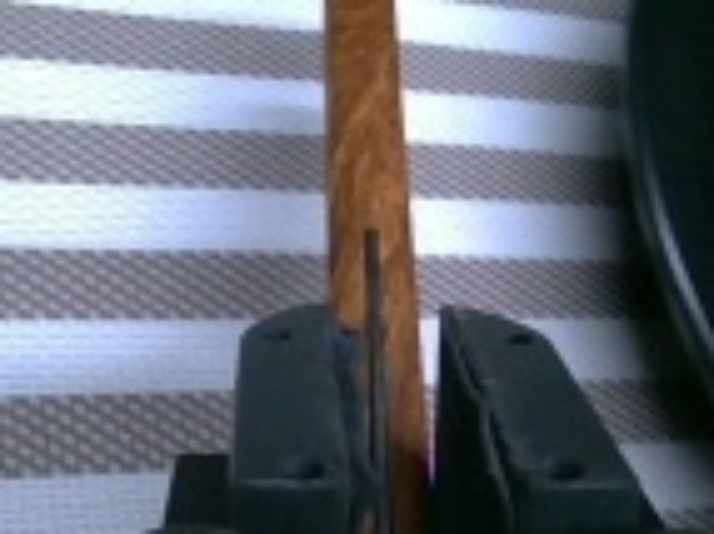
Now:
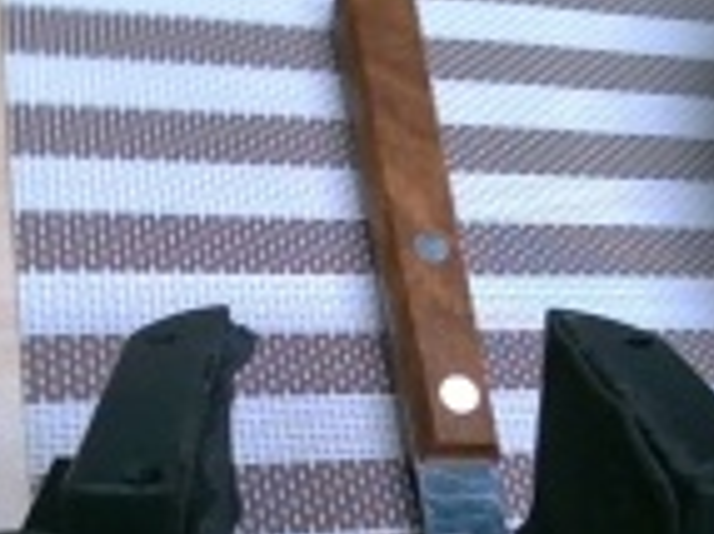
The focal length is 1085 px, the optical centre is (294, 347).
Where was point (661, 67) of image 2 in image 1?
[497, 65]
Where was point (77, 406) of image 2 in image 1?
out of view
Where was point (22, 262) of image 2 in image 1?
out of view
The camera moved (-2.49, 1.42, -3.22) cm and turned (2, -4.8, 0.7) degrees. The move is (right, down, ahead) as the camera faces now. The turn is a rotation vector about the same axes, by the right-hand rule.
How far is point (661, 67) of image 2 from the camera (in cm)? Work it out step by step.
Same point in image 1: (497, 65)
Lens distortion: small
With the camera's turn undone = (497, 65) rotated by (-2, 4.8, -0.7) degrees = (587, 97)
Disparity in x = 587 - 661 = -74 px
Pixels from centre = 587 - 294 = 293 px
Depth = (focal length × move right - pixels from centre × move ahead) / disparity = (1085 × (-2.49) - 293 × (-3.22)) / (-74) = (-2701.65 - (-943.46)) / (-74) = -1758.19 / (-74) = 23.8 cm
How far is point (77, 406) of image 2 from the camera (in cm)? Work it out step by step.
Same point in image 1: out of view, so can't triangulate
Depth by eye ≈ 16.1 cm
